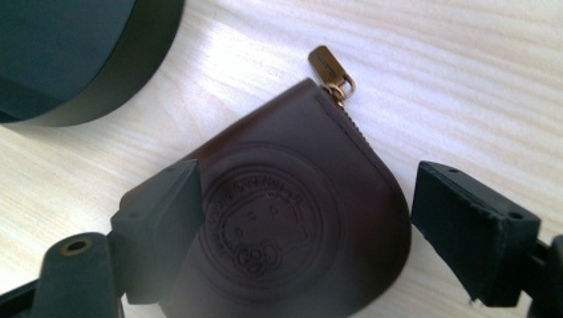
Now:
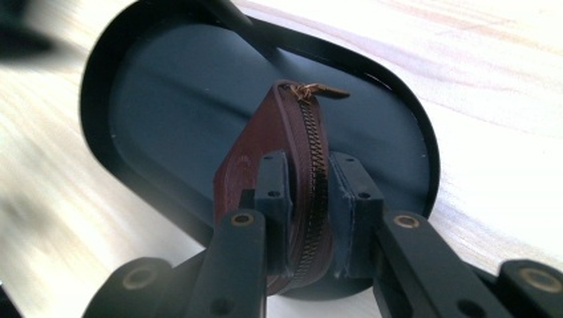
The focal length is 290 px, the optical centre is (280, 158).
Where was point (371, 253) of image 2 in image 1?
on the gripper
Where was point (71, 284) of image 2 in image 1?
out of view
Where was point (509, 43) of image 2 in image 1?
out of view
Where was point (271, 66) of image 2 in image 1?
out of view
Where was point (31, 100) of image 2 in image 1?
out of view
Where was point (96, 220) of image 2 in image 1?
out of view
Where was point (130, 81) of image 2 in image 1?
out of view
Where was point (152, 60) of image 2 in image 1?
out of view
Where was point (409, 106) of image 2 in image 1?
out of view
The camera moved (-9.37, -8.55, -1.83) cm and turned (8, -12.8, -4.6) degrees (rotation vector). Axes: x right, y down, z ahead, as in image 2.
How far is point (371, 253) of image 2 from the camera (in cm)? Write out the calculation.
In image 1: it moves with the camera, so can't triangulate
Depth ≈ 7.8 cm
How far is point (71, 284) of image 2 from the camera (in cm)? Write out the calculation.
In image 1: out of view, so can't triangulate
Depth ≈ 27.2 cm
